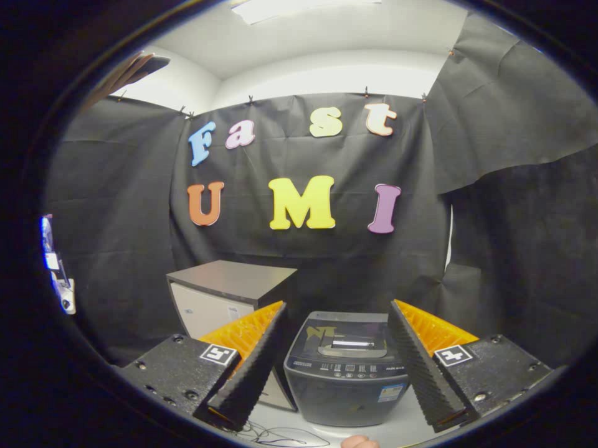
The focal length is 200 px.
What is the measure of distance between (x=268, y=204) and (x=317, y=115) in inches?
26.36

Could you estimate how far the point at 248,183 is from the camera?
1.13 meters

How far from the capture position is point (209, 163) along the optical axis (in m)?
1.21

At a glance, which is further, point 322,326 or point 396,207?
point 396,207

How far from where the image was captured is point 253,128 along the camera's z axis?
1.13 meters

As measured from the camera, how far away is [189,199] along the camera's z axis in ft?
4.12

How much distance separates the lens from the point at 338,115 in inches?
39.31

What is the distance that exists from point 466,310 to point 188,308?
1099mm

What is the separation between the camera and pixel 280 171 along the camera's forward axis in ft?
3.53

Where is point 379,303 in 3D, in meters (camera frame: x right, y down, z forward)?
(0.421, 0.514, 0.963)

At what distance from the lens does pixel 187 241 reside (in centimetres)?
122.3

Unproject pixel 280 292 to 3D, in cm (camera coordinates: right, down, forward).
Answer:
(-6.5, 24.0, 58.5)

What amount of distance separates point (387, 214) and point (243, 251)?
838 millimetres

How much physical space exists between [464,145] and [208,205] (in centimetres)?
142.2

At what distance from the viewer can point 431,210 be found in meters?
0.84

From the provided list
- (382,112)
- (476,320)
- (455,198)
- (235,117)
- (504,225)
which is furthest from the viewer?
(235,117)

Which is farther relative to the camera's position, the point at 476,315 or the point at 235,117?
the point at 235,117

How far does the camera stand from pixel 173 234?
1.26 meters

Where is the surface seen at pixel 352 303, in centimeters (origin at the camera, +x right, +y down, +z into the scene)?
(27.8, 51.0, 99.9)

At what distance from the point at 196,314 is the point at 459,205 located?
1.20 metres

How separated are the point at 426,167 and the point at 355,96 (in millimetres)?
687

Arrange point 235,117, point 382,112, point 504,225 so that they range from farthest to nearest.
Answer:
point 235,117, point 382,112, point 504,225

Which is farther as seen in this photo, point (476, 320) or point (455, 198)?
point (455, 198)
